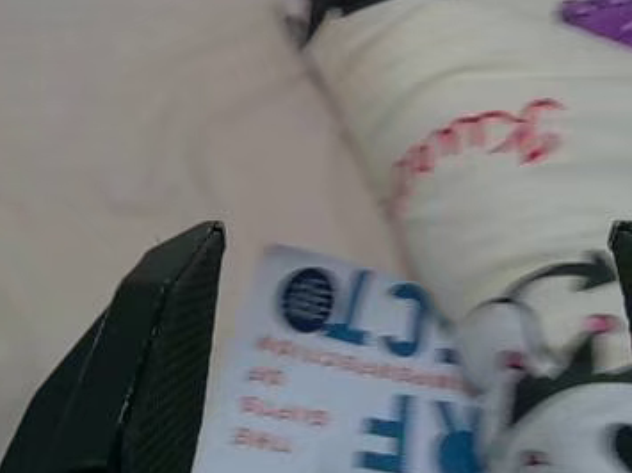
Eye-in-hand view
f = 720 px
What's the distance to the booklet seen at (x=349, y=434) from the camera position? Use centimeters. 37.1
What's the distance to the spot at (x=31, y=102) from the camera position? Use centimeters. 54.9
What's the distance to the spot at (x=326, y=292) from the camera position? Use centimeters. 39.0
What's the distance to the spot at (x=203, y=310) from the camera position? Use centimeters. 10.1
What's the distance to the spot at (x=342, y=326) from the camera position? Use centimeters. 39.4
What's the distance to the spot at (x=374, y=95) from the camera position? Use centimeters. 43.3
